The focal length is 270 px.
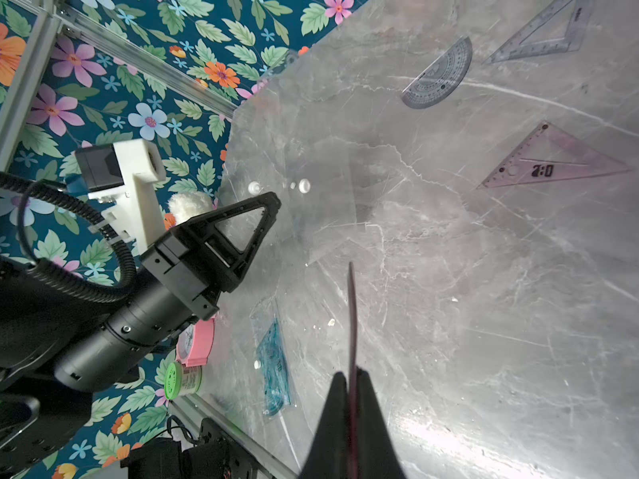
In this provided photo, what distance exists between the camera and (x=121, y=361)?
0.218m

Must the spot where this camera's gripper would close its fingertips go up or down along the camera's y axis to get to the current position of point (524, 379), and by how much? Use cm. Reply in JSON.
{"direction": "down", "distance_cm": 6.1}

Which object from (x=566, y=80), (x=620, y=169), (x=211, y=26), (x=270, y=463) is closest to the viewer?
(x=620, y=169)

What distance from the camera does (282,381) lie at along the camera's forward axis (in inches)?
17.05

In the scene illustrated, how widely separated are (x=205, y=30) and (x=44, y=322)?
651mm

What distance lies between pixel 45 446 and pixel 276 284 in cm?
31.3

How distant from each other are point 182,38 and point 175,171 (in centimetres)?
30.1

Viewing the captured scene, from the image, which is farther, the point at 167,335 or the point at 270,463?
the point at 270,463

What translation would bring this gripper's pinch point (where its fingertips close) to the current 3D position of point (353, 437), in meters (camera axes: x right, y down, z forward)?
(0.000, 0.003, -0.021)

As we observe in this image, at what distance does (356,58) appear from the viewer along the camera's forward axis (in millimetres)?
447

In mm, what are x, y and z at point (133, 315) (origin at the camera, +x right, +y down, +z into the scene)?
(-135, 52, 213)

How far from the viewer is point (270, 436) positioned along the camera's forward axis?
1.413 ft

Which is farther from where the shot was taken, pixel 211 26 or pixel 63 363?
pixel 211 26

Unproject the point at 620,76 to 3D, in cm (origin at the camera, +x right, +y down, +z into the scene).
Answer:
(24.7, -12.5, 19.4)

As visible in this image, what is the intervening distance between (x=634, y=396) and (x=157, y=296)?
342 mm

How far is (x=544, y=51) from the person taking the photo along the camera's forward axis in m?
0.238

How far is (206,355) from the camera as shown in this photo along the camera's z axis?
0.634 metres

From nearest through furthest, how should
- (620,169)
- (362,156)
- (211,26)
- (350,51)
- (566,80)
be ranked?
(620,169) < (566,80) < (362,156) < (350,51) < (211,26)

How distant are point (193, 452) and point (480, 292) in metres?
0.515

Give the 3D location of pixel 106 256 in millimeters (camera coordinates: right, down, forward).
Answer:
(-490, 36, 675)

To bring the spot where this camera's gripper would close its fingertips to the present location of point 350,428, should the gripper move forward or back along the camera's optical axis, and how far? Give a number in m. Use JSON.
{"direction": "back", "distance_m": 0.017}

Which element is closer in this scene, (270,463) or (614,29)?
(614,29)

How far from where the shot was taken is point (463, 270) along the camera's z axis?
0.260m

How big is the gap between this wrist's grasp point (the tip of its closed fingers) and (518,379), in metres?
0.206

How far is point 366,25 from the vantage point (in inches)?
17.55

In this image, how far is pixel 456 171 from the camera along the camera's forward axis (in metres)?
0.283

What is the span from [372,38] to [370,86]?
0.089m
